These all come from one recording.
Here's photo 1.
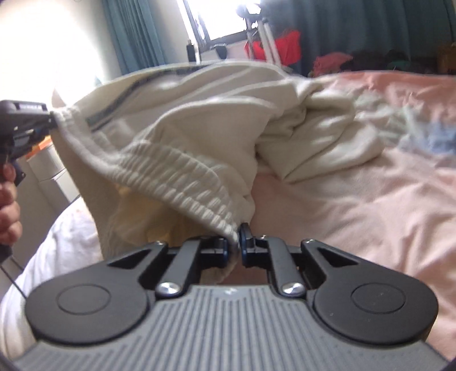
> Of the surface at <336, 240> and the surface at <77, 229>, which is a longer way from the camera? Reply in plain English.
The surface at <77, 229>, by depth.
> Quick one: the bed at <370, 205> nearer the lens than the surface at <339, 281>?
No
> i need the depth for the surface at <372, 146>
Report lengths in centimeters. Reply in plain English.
I'd say 24.0 cm.
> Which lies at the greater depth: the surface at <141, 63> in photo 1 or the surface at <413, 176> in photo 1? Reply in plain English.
The surface at <141, 63> in photo 1 is farther.
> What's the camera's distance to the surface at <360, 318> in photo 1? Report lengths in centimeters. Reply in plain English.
It's 3.8 cm away.
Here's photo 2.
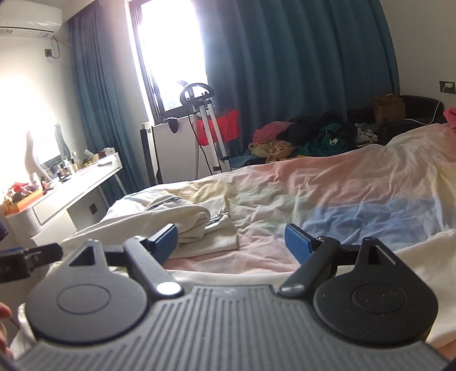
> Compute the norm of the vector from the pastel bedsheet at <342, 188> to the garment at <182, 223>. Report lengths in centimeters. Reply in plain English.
They're about 45.8 cm apart.
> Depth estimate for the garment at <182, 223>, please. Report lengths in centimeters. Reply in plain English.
I'd estimate 50.8 cm.
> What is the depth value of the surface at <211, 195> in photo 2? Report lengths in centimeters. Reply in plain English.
Looks like 71.1 cm.
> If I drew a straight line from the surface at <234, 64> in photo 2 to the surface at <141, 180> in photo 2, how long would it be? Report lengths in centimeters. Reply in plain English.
Just about 143.0 cm.
